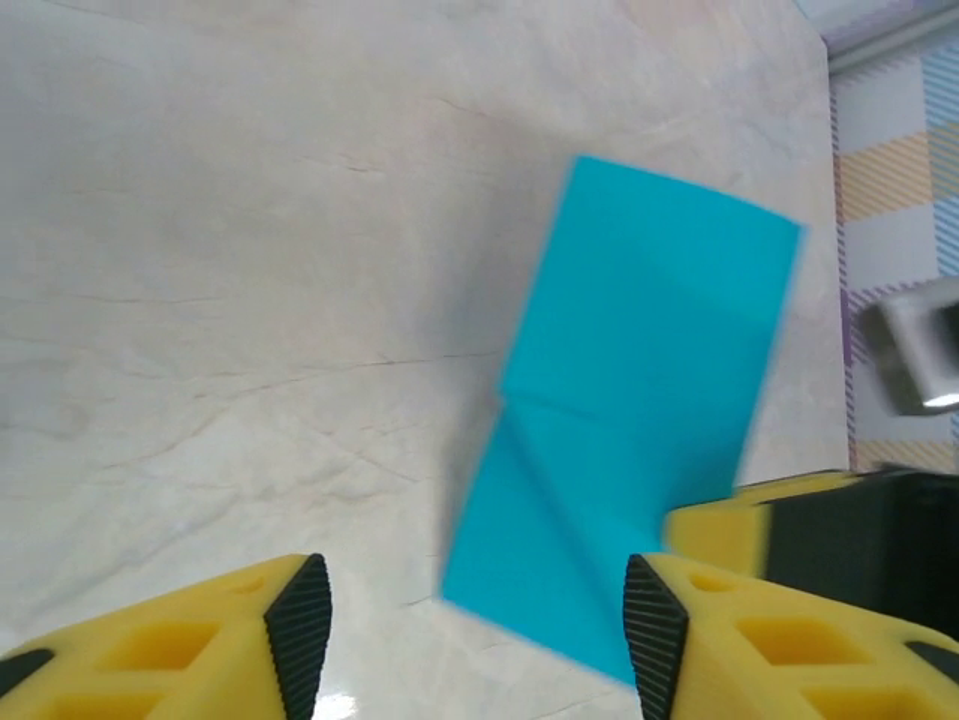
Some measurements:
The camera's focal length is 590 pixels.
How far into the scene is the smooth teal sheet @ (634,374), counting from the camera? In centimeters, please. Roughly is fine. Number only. 22
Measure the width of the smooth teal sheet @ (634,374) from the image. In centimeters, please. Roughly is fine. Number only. 9
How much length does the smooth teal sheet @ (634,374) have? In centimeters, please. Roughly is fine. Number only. 19
